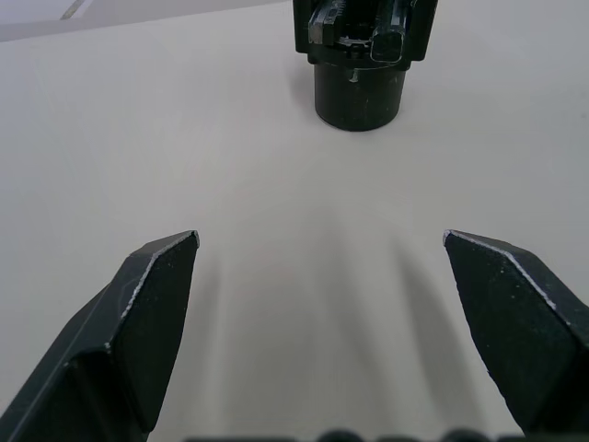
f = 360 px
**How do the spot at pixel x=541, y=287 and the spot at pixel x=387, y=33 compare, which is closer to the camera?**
The spot at pixel x=541, y=287.

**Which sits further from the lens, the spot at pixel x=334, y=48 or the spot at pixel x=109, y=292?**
The spot at pixel x=334, y=48.

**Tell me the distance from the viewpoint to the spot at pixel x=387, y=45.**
Around 14.6 cm.

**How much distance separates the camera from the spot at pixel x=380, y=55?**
Around 15.0 cm.

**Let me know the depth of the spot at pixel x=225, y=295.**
Around 14.0 cm.

